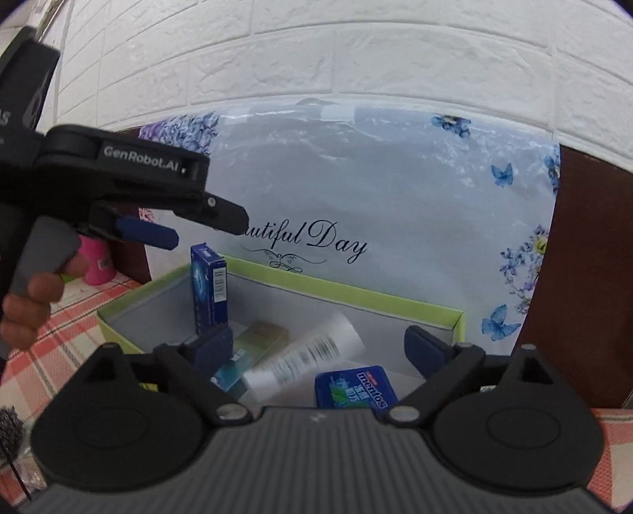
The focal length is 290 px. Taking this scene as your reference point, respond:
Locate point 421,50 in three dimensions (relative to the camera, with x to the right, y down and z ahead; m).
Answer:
(0.090, -0.179, 0.196)

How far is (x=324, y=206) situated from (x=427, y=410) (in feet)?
0.705

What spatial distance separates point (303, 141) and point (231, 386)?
22.7 centimetres

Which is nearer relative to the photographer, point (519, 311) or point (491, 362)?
point (491, 362)

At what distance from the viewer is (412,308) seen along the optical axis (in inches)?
9.62

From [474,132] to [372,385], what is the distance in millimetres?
202

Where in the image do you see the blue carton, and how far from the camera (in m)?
(208, 289), 0.265 m

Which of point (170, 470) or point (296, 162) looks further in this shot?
point (296, 162)

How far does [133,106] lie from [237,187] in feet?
0.908

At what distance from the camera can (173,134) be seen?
303mm

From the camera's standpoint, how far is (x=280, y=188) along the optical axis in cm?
26.8

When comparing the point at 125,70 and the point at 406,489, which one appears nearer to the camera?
the point at 406,489

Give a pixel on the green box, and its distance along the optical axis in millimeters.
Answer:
(355, 292), 263 millimeters

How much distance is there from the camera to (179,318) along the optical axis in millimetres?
289

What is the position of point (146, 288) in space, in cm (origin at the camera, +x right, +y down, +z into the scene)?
(-16.6, 3.0, 25.0)

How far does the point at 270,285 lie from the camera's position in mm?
301

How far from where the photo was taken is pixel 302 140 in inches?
9.65

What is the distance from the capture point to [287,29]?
0.233 m

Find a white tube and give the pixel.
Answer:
[305,358]

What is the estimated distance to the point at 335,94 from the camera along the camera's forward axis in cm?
24.1
